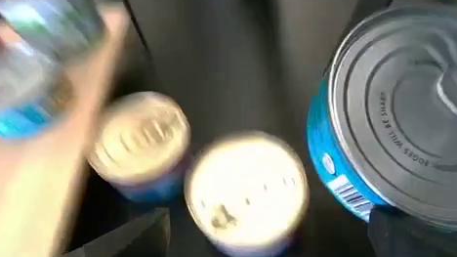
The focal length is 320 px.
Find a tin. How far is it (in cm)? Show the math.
Position in the image: (139, 152)
Edges: (97, 134), (188, 158)
Size in the image = √((188 - 97)² + (158 - 134)²) = 94 px
Real size ≈ 8.2 cm
Distance = focal length × real size / size in the image = 320 × 8.2 / 94 = 27.9 cm
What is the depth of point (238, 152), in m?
0.239
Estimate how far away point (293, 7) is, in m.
0.399
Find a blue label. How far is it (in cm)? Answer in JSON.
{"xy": [341, 178], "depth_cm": 11.8}
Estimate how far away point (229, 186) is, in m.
0.225
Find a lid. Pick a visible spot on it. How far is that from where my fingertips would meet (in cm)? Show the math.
Where the fingertips would meet: pixel (272, 220), depth ≈ 11.0 cm
Lid: pixel (245, 192), depth ≈ 22.1 cm
Ahead = object depth - fingertip depth = 22.1 - 11.0 = 11.1 cm
Right of the fingertips ≈ -0.8 cm
Down from the fingertips ≈ -0.1 cm
Straight-line distance = √(ahead² + right² + down²) = √(11.1² + (-0.8)² + (-0.1)²) = 11.1 cm
